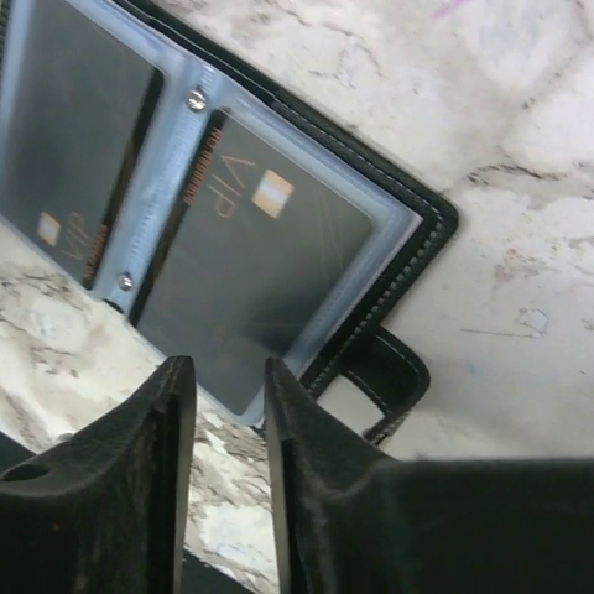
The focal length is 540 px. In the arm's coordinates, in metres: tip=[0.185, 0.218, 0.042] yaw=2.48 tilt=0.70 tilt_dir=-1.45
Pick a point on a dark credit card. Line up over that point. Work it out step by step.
Dark credit card: pixel (264, 238)
Where the gripper would land: (263, 340)
Gap right in the picture ≈ 0.001 m
Gap up in the picture ≈ 0.033 m
Picture right, in the arm's axes = (cos(yaw), sin(yaw)) = (cos(2.48), sin(2.48)) = (-0.789, 0.614)
Picture up, in the arm's axes = (-sin(yaw), cos(yaw)) = (-0.614, -0.789)
Move = gap right * picture right + gap up * picture up = 0.001 * (-0.789, 0.614) + 0.033 * (-0.614, -0.789) = (-0.021, -0.025) m
Target = tip + move = (0.185, 0.218) + (-0.021, -0.025) = (0.164, 0.193) m
Distance to move = sqrt((-0.021)^2 + (-0.025)^2) = 0.033 m
Already lined up (within 0.02 m)? 0.033 >= 0.02, so no
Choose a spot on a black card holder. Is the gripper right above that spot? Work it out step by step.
Black card holder: pixel (361, 353)
Where the gripper would land: (263, 340)
Gap right in the picture ≈ 0.029 m
Gap up in the picture ≈ 0.001 m
Picture right, in the arm's axes = (cos(yaw), sin(yaw)) = (cos(2.48), sin(2.48)) = (-0.789, 0.614)
Picture up, in the arm's axes = (-sin(yaw), cos(yaw)) = (-0.614, -0.789)
Move = gap right * picture right + gap up * picture up = 0.029 * (-0.789, 0.614) + 0.001 * (-0.614, -0.789) = (-0.023, 0.017) m
Target = tip + move = (0.185, 0.218) + (-0.023, 0.017) = (0.162, 0.235) m
Distance to move = sqrt((-0.023)^2 + 0.017^2) = 0.029 m
Lined up (within 0.02 m)? 0.029 >= 0.02, so no
